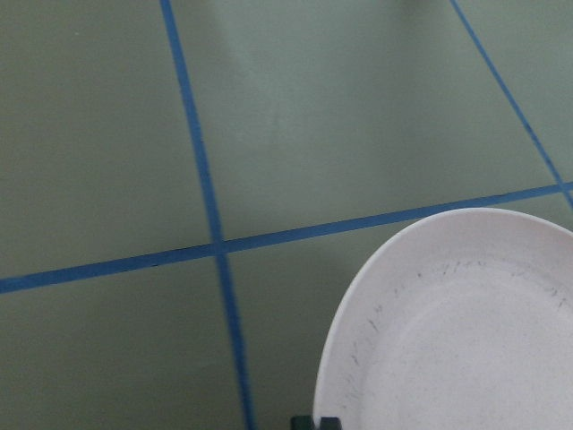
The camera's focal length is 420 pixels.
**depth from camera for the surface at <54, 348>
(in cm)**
26cm

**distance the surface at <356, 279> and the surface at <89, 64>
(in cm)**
30cm

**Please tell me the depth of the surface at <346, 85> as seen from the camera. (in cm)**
45cm

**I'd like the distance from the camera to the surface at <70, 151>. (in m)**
0.32m

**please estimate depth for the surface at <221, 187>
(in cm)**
35cm

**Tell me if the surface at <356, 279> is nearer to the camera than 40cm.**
yes

